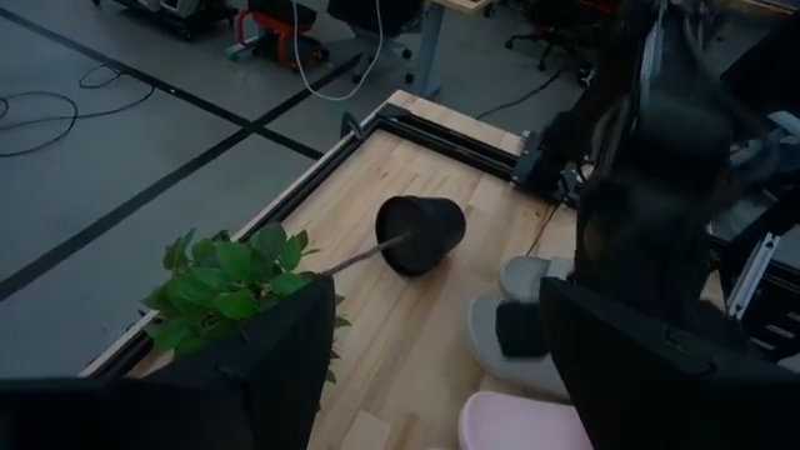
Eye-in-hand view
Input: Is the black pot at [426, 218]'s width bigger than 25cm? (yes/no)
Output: no
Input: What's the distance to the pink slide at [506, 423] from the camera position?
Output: 16.5in
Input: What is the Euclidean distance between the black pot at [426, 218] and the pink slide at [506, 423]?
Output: 10.8in
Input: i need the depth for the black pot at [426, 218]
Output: 22.4in
